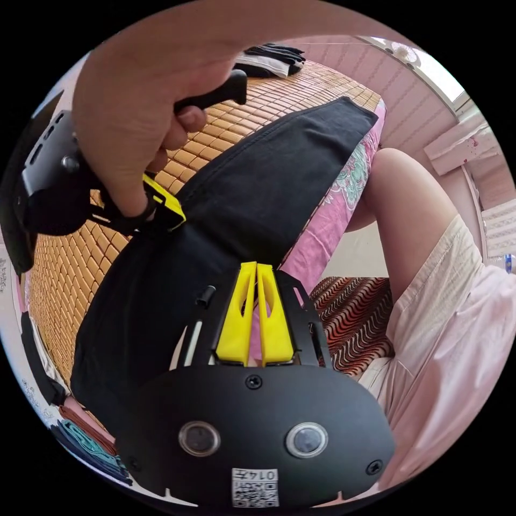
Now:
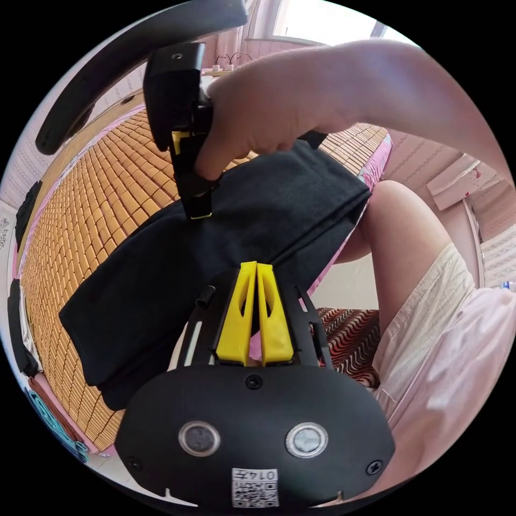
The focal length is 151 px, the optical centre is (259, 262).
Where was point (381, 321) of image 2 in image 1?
[393, 290]
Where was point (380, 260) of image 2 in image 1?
[386, 231]
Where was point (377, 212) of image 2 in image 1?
[379, 181]
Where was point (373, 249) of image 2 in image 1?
[378, 218]
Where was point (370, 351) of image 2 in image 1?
[382, 320]
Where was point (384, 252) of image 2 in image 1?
[390, 223]
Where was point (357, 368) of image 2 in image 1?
[371, 337]
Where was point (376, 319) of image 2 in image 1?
[386, 286]
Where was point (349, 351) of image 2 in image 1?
[362, 320]
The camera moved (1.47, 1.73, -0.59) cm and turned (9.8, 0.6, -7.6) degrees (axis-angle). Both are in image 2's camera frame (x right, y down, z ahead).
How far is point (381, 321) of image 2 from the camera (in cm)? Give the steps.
Same point in image 1: (393, 290)
Lens distortion: too large to triangulate
Depth ~ 23.1 cm
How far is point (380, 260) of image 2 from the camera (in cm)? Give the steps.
Same point in image 1: (386, 231)
Lens distortion: too large to triangulate
Depth ~ 27.5 cm
